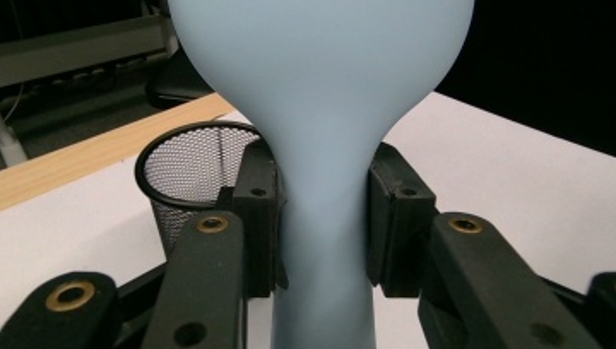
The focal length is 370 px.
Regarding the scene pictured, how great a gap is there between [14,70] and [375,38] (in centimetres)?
168.7

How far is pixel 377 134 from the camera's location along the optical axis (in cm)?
9.4

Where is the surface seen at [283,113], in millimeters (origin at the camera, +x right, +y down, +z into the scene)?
(-6, -14, 88)

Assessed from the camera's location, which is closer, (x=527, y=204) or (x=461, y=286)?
(x=461, y=286)

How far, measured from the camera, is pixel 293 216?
9.4 cm

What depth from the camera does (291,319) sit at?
9.6 centimetres

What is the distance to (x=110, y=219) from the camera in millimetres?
313

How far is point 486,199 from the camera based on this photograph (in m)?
0.363

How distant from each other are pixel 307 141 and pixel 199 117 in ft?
1.415

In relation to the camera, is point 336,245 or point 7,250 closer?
point 336,245

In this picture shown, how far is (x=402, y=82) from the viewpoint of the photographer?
84 mm

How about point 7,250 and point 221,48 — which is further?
point 7,250

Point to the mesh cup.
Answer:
[187,177]

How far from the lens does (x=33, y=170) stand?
0.388 m

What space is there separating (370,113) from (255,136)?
0.577 ft

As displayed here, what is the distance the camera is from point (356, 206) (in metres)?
0.095

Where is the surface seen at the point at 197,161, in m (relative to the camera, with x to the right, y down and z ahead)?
(-0.080, -0.009, 0.266)

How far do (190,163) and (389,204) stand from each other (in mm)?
207
